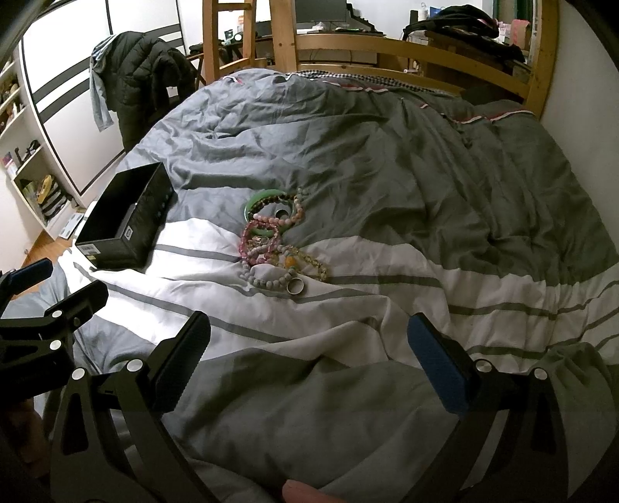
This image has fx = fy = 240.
> What distance separates the spot at x=348, y=306 from the camera in centimeters? No need to be exact.
Close to 23 cm.
> Is the spot at x=321, y=264 farther from the camera than the spot at x=305, y=370?
Yes.
> What distance is there between the spot at x=321, y=264 and the spot at x=178, y=293 in centimeters? No need to be exact.
Roughly 17 cm.
> What is the direct line distance between the spot at x=476, y=177 and the spot at x=305, y=370 in centimeters? No need to be exact.
40 cm
> How far back from the lens is the spot at x=178, y=293 in centimeters? No need to be exact.
The depth is 24 cm.
> Which is more close to camera, the spot at x=471, y=239 or the spot at x=134, y=135?
Pretty sure it's the spot at x=471, y=239.
> Taking 10 cm as the threshold, is the spot at x=476, y=177 beyond it from the camera?
Yes.
> Measure how far the spot at x=471, y=239 and the spot at x=348, y=306 are from each other. In centimeters, please. No need to be exact.
My estimate is 19 cm.
